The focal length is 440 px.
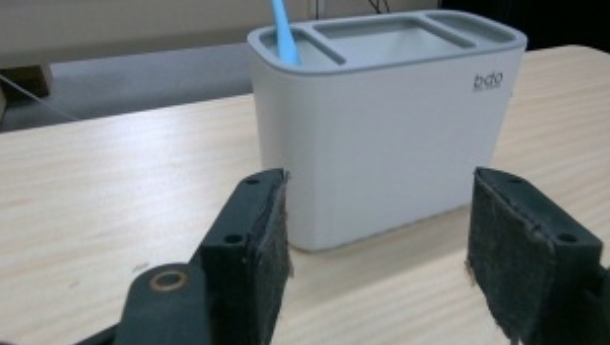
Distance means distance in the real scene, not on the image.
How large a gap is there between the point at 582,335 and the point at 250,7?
5.176ft

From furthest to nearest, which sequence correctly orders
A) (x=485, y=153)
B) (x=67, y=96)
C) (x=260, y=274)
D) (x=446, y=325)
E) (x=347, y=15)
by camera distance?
(x=67, y=96), (x=347, y=15), (x=485, y=153), (x=446, y=325), (x=260, y=274)

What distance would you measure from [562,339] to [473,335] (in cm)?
14.8

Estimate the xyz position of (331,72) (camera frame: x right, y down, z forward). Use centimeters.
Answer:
(1.2, -4.3, 18.8)

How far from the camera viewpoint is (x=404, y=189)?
249 mm

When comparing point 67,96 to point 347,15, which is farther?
point 67,96

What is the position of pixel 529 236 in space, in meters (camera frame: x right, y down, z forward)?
(0.039, 0.011, 0.072)

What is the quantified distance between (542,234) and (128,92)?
210.3 centimetres

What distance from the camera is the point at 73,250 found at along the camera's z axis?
255mm

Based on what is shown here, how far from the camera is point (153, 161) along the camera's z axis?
344mm

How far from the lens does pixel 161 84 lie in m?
2.071

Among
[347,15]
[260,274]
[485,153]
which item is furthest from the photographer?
[347,15]

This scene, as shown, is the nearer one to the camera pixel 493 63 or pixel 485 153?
pixel 493 63

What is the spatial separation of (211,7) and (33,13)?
499 mm

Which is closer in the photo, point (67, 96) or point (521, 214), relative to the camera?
point (521, 214)

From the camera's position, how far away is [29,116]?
5.739 feet

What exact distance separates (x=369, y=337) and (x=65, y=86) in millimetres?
2180

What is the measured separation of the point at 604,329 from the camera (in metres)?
0.061

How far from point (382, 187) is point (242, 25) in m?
1.422

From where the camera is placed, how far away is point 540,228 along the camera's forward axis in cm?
7.1

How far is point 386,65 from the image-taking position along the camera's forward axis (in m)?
0.195

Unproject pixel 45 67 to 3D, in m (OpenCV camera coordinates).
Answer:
(-1.091, -0.443, 1.941)

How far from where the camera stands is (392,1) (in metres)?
1.670
